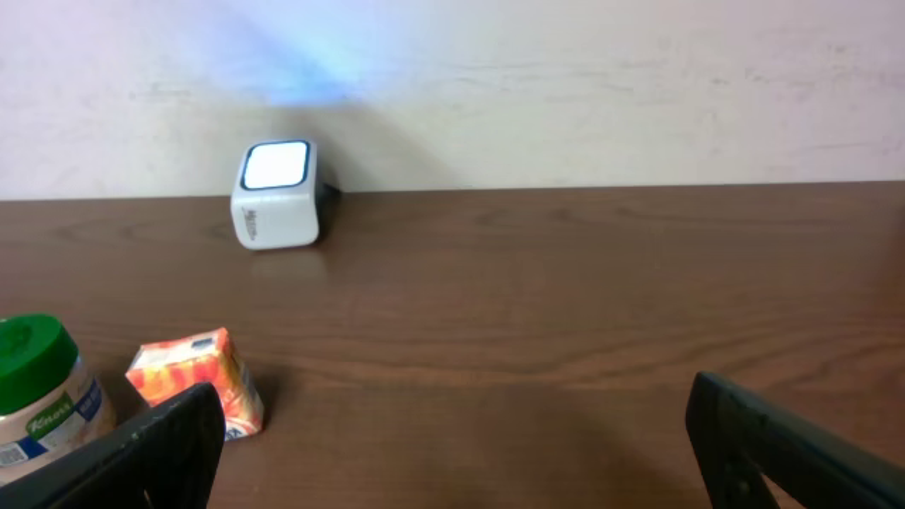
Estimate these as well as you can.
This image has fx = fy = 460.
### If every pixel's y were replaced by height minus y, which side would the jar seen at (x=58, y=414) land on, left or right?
left

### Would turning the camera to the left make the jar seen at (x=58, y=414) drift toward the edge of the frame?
no

